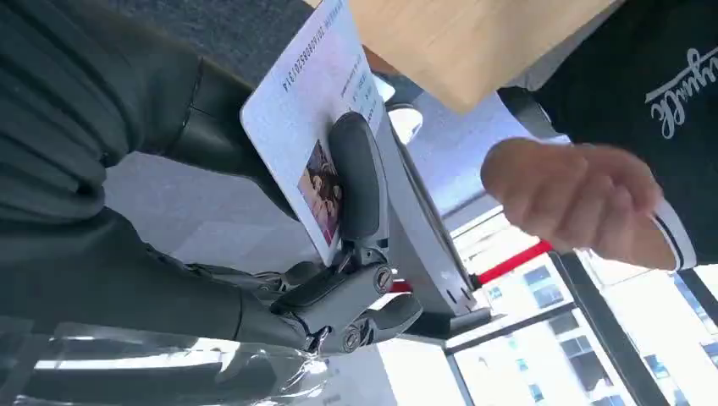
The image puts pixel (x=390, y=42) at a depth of 40 centimetres.
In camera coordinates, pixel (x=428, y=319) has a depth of 108 centimetres.
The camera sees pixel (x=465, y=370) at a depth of 352 centimetres.
